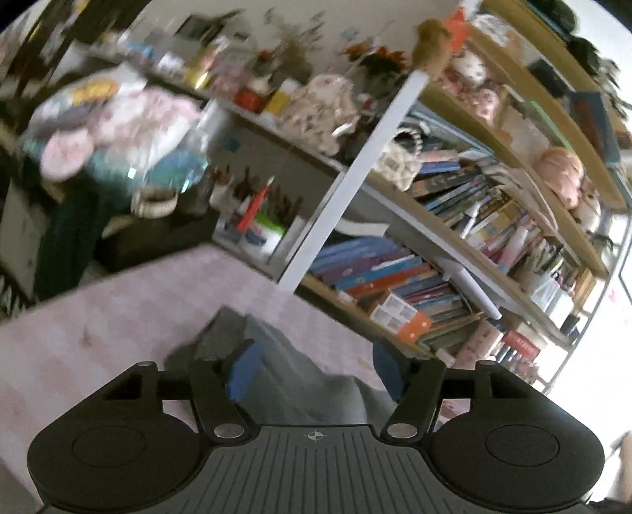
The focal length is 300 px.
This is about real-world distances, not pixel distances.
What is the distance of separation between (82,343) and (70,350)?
0.02 metres

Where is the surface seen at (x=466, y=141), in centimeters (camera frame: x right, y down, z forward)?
(36.2, -32.0, 59.7)

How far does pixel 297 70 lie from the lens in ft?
2.16

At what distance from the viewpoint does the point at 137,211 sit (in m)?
0.42

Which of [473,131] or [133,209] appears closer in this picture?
[133,209]

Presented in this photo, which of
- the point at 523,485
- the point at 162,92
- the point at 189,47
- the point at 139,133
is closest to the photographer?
the point at 523,485

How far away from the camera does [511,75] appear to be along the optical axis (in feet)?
1.86

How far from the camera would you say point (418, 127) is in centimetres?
59.6

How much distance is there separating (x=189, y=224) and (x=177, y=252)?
57mm

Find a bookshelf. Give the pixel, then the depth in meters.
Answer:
[435, 253], 0.785 meters

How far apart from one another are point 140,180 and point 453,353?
849mm

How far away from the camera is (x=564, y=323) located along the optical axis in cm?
70.5

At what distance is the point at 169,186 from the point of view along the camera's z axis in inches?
16.64

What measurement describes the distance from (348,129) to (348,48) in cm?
34.3

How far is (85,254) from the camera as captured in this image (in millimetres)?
309

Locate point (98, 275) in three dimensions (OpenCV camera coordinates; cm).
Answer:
(-30.1, 0.2, 32.9)

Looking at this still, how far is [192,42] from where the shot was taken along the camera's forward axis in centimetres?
69.9

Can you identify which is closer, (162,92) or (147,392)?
(147,392)
